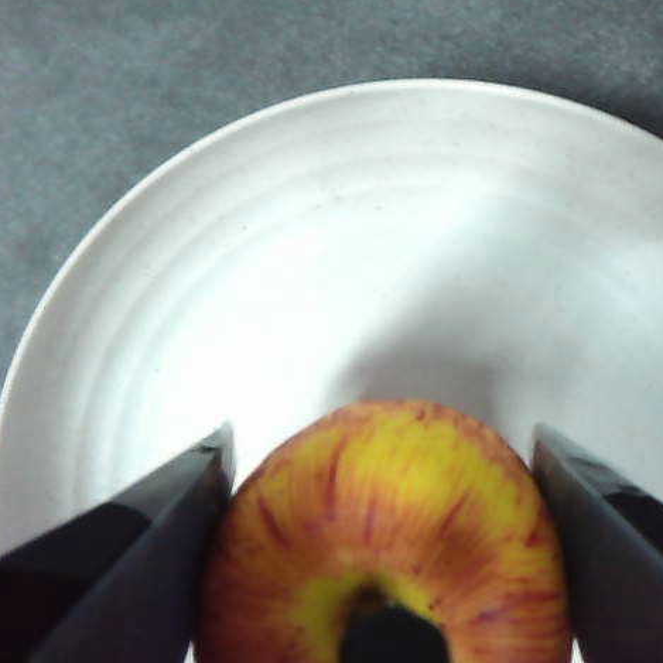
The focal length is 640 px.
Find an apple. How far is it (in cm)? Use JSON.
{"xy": [388, 537], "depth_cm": 9.2}
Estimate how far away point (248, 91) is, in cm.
16.8
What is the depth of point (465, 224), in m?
0.150
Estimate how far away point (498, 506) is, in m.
0.097
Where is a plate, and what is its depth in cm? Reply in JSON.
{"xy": [388, 239], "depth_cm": 15.5}
